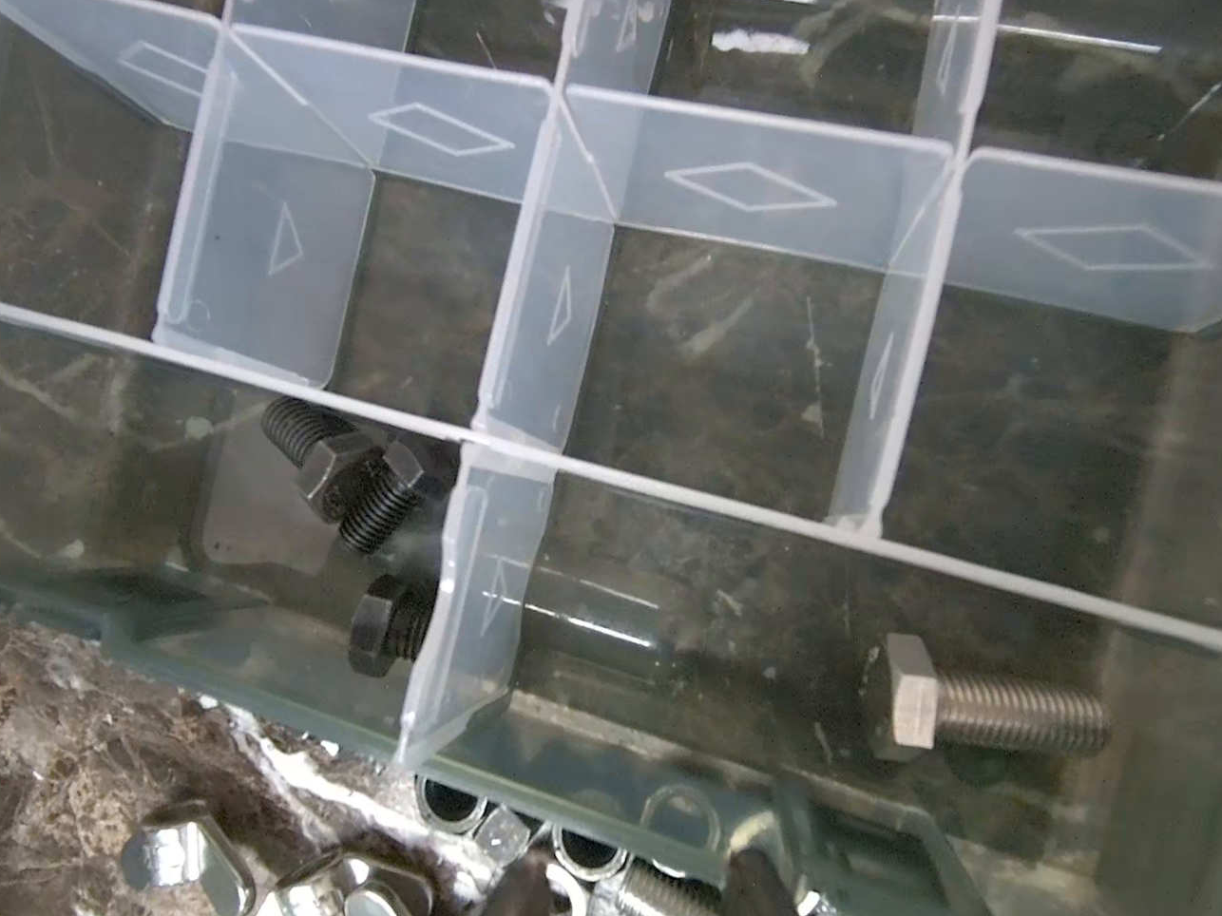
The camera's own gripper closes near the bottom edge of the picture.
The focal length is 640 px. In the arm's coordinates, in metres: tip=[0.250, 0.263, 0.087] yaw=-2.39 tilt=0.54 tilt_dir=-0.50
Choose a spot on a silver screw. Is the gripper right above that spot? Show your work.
Silver screw: at (655, 903)
Where the gripper would land: (684, 741)
Error right in the image ≈ -0.007 m
Error up in the image ≈ -0.033 m
Image right, in the arm's axes = (cos(yaw), sin(yaw)) = (cos(-2.39), sin(-2.39)) = (-0.731, -0.683)
Image up, in the arm's axes = (-sin(yaw), cos(yaw)) = (0.683, -0.731)
Move = error right × image right + error up × image up = -0.007 × (-0.731, -0.683) + (-0.033) × (0.683, -0.731) = (-0.017, 0.029) m
Goal = tip + move = (0.250, 0.263) + (-0.017, 0.029) = (0.233, 0.292) m
Distance to move = √((-0.017)² + 0.029²) = 0.034 m
Lined up (within 0.02 m)? 0.034 ≥ 0.02, so no
